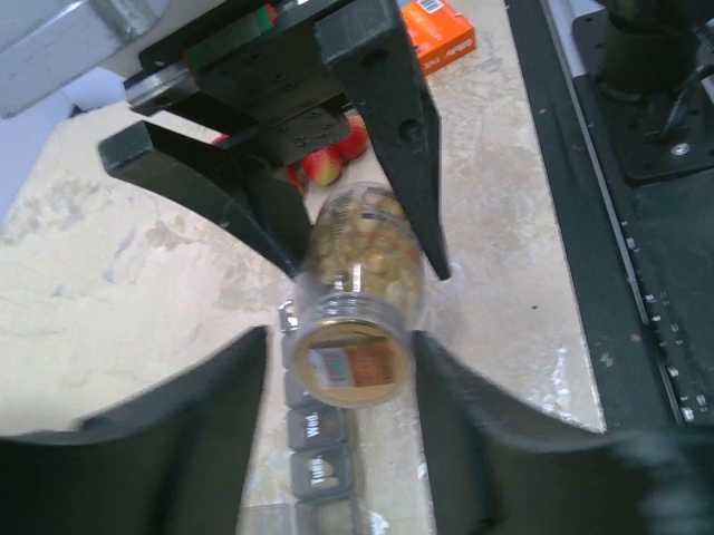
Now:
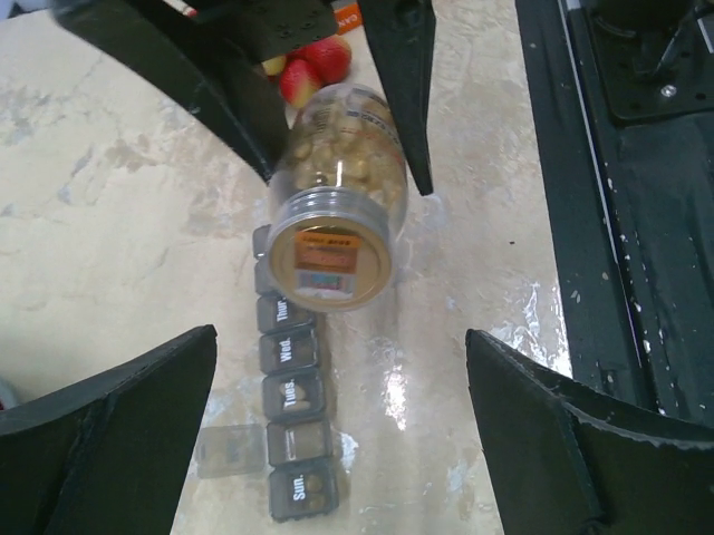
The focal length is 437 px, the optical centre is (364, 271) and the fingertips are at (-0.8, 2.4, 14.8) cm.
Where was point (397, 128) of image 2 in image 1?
[411, 223]
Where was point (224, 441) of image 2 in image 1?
[254, 522]
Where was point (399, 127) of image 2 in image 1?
[412, 222]
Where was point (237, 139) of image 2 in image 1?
[263, 245]
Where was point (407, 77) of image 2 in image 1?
[416, 180]
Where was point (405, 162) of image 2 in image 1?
[420, 252]
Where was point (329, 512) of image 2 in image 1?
out of view
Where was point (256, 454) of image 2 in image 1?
[285, 534]
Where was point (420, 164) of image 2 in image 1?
[434, 252]
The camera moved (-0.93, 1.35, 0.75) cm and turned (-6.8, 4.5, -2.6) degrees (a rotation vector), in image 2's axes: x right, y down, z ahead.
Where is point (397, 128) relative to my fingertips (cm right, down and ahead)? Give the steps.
In image 1: (411, 223)
Lens distortion: small
Without the rotation = (411, 223) rotated by (6.8, -4.5, 2.6) degrees = (380, 171)
Disparity in y = 171 - 128 = 43 px
Pixels from centre = 171 - 271 = -100 px
Depth = (focal length * move down - pixels from centre * move ahead) / disparity = (437 * 1.35 - (-100) * 0.75) / 43 = (589.95 - (-75)) / 43 = 664.95 / 43 = 15.5 cm
Right of the camera = (x - centre x) * depth / focal length = (397 - 364) * 15.5 / 437 = 1.2 cm
Down from the camera = (y - centre y) * depth / focal length = (128 - 271) * 15.5 / 437 = -5.1 cm
Offset = (right, down, depth) - fingertips = (1.2, -5.1, 15.5) - (-0.8, 2.4, 14.8) = (2.0, -7.5, 0.7) cm
Is that point where the fingertips would close? no
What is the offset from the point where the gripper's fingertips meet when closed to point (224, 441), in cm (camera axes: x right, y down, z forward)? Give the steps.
In image 1: (254, 522)
Lens distortion: small, but there's too little parallax to triangulate reliably
Estimated depth ≈ 25.5 cm
Right of the camera ≈ -8.2 cm
Down from the camera ≈ 10.1 cm
Offset = (right, down, depth) - fingertips = (-8.2, 10.1, 25.5) - (-0.8, 2.4, 14.8) = (-7.4, 7.7, 10.7) cm
Is that point where the fingertips would close? no
